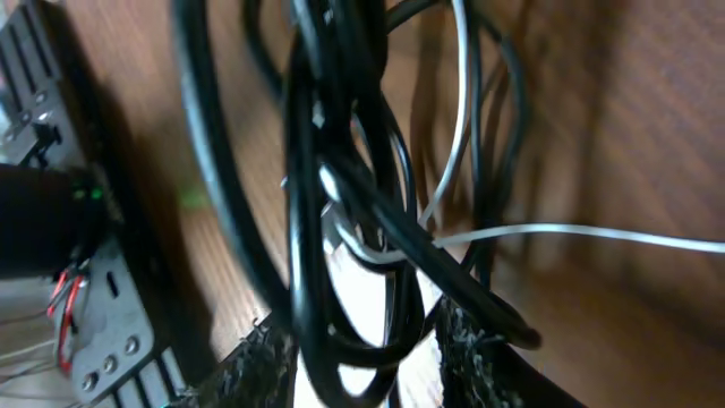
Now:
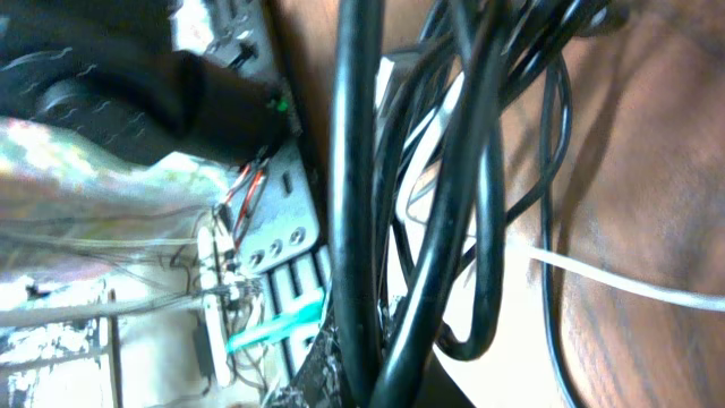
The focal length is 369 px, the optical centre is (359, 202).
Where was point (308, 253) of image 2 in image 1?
[152, 361]
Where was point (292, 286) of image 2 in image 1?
[143, 403]
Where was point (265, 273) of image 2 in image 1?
[109, 394]
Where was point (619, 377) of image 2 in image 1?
out of view
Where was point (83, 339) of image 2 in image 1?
out of view
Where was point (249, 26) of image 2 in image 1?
[48, 107]
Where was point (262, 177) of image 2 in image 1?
[83, 282]
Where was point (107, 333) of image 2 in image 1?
out of view
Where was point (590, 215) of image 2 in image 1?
hidden
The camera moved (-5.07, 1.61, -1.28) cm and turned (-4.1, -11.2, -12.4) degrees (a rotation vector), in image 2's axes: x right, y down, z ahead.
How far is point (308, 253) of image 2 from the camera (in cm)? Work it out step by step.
Match in image 1: (152, 361)
Lens distortion: small
Corrected for the turn = (152, 361) rotated by (4.1, 11.2, 12.4) degrees = (219, 283)
Shift in x = 219 - 308 = -89 px
Pixels from centre = 219 - 359 = -140 px
Depth = (focal length * move right - pixels from centre * move ahead) / shift = (369 * (-5.07) - (-140) * (-1.28)) / (-89) = (-1870.83 - 179.2) / (-89) = -2050.03 / (-89) = 23.0 cm
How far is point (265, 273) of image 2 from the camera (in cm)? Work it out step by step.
Match in image 1: (109, 394)
Lens distortion: small
Corrected for the turn = (109, 394) rotated by (4.1, 11.2, 12.4) degrees = (181, 301)
Shift in x = 181 - 265 = -84 px
Pixels from centre = 181 - 359 = -178 px
Depth = (focal length * move right - pixels from centre * move ahead) / shift = (369 * (-5.07) - (-178) * (-1.28)) / (-84) = (-1870.83 - 227.84) / (-84) = -2098.67 / (-84) = 25.0 cm
